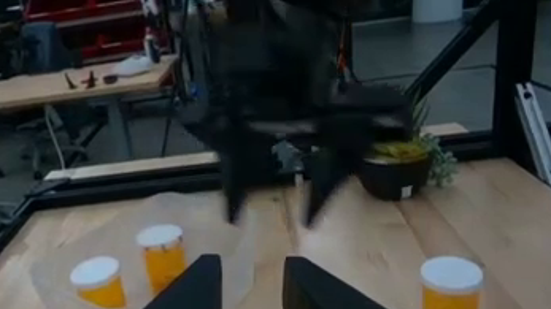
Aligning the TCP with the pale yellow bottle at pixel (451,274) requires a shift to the right.
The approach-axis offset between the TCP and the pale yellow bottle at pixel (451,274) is 264 mm.
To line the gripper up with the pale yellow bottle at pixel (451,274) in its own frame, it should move 178 mm to the right and 143 mm down.
